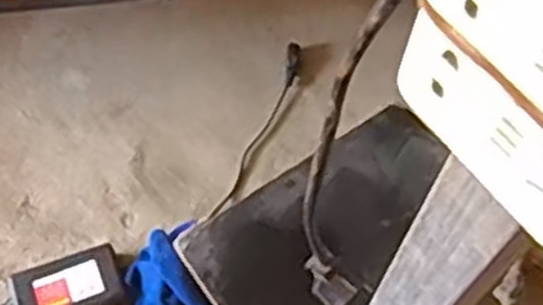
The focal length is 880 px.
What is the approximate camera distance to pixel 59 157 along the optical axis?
1.000m

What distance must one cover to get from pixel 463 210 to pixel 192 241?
0.493m

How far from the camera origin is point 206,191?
3.266 feet

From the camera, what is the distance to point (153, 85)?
1055mm

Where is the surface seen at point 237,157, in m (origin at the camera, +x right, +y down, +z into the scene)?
(-0.040, 0.006, 1.017)

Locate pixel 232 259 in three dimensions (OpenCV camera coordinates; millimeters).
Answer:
(-37, 101, 830)

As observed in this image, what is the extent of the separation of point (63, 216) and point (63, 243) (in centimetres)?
3.1

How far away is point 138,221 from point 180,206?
0.166ft

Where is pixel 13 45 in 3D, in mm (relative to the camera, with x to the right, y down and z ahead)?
(-318, -131, 1061)

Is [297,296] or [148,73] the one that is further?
[148,73]

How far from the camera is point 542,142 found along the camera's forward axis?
23.7 cm

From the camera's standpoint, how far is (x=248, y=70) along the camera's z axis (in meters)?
1.079

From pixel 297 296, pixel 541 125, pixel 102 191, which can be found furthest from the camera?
pixel 102 191

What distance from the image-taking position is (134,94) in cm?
104.5

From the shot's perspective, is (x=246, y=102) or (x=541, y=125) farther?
(x=246, y=102)

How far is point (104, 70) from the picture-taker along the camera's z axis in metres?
1.055

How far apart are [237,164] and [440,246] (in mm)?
611

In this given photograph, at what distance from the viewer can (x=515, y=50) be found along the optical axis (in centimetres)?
22.2

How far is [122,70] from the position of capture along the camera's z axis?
1.059 metres

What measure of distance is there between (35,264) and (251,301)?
274mm

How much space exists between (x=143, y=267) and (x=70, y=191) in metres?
0.140

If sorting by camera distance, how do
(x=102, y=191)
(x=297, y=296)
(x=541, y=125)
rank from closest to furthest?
(x=541, y=125) < (x=297, y=296) < (x=102, y=191)
